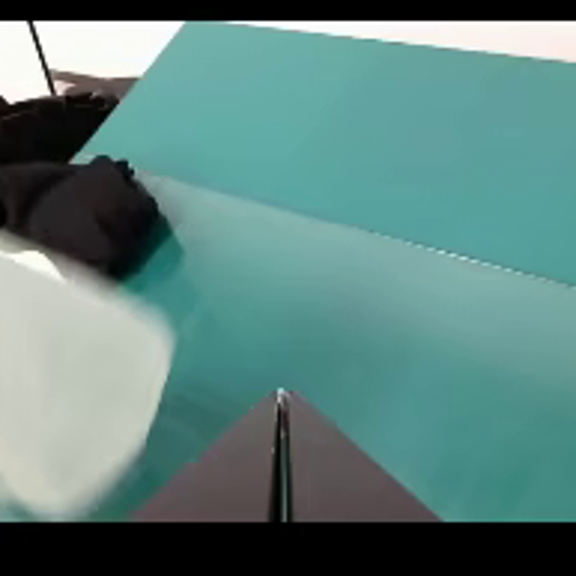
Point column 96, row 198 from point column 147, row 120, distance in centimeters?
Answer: 21.9
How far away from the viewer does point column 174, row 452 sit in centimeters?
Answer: 69.3
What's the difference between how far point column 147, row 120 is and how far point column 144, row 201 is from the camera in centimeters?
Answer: 15.2
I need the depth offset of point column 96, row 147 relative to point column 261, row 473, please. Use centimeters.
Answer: 91.1
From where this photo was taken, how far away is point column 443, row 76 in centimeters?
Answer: 90.6
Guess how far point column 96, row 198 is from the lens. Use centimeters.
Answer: 86.8
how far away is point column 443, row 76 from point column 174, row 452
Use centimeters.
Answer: 58.3
